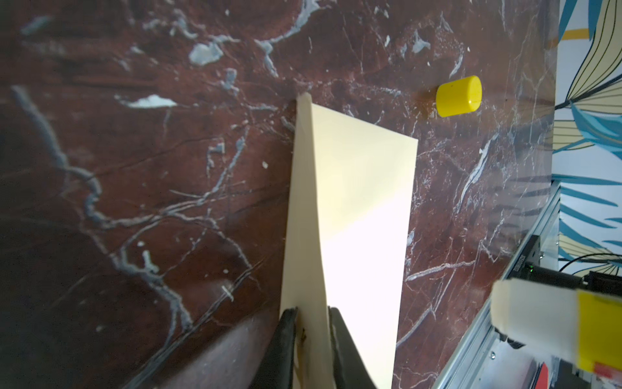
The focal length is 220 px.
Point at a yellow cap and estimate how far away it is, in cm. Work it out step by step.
Location: (458, 95)
Endpoints: (456, 81), (462, 113)
Size in the image = sqrt((462 - 456)^2 + (113 - 81)^2) = 33 px
True size ≈ 2.5 cm
Distance = focal length * true size / size in the image = 220 * 2.5 / 33 = 16.7 cm
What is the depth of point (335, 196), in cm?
12.9
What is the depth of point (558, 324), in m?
0.075
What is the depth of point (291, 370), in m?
0.068
